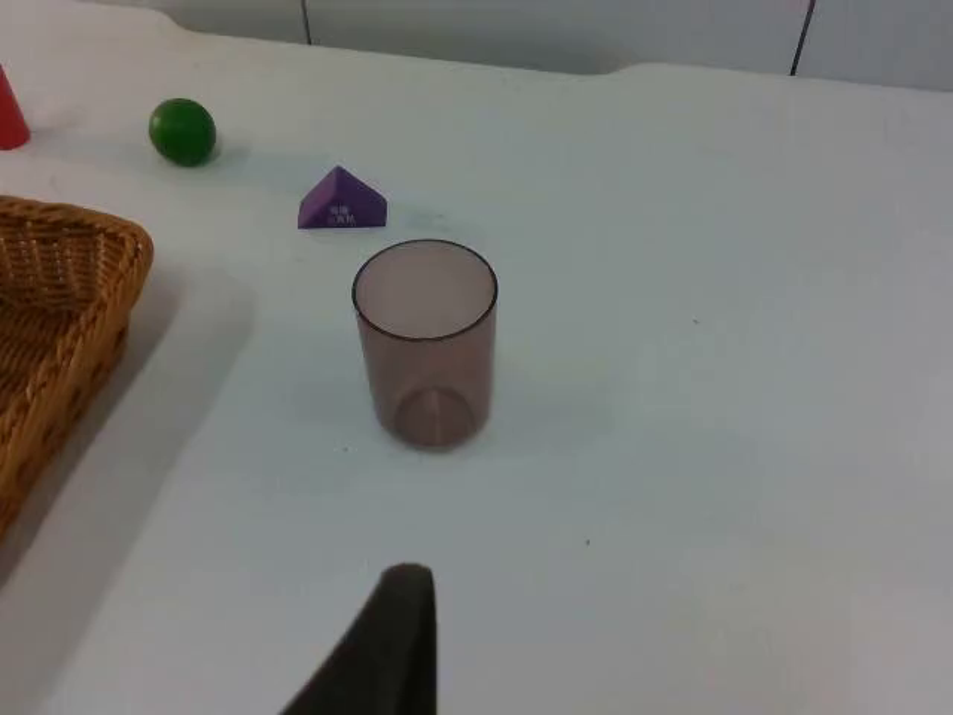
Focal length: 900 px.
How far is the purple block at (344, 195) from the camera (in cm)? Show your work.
Real size ≈ 5.1 cm
Opposite edges: (305, 197), (381, 195)
Apparent size = sqrt((381 - 305)^2 + (197 - 195)^2) = 76 px
Distance from the camera = focal length * real size / apparent size = 900 * 5.1 / 76 = 60.4 cm
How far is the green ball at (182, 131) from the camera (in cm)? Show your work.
Real size ≈ 4.4 cm
Opposite edges: (182, 99), (182, 164)
Apparent size = 164 - 99 = 65 px
Distance from the camera = focal length * real size / apparent size = 900 * 4.4 / 65 = 60.9 cm
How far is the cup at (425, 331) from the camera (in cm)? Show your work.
Real size ≈ 10.6 cm
Opposite edges: (425, 240), (425, 446)
Apparent size = 446 - 240 = 206 px
Distance from the camera = focal length * real size / apparent size = 900 * 10.6 / 206 = 46.3 cm
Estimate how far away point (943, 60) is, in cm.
70.7
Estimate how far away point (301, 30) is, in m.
0.796
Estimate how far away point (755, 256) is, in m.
0.590
